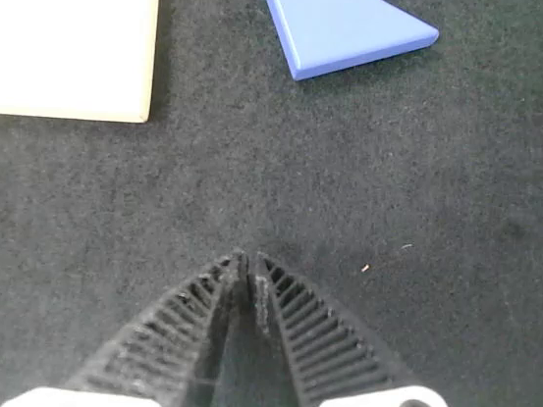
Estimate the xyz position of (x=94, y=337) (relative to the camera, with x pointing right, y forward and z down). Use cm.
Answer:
(-5.5, 14.1, 4.2)

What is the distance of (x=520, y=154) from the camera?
14.6 centimetres

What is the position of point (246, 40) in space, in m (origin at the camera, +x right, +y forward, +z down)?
(-0.008, 0.149, -0.055)

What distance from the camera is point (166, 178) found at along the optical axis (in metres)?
0.145

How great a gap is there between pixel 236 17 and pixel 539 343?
14.5cm

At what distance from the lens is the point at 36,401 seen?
0.074m

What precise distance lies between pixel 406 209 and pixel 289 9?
74 millimetres

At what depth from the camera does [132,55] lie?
0.470 feet

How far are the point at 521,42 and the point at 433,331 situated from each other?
10.1cm

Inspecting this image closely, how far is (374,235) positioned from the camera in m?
0.144

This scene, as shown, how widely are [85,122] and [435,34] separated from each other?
116 mm

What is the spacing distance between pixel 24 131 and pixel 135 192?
0.042m

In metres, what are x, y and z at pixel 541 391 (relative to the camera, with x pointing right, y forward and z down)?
(0.085, 0.140, 0.059)

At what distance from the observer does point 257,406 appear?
135 millimetres

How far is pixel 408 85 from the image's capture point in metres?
0.148

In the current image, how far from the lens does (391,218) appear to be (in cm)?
14.4

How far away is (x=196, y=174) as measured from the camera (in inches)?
5.72

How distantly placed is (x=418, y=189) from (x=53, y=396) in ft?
0.379
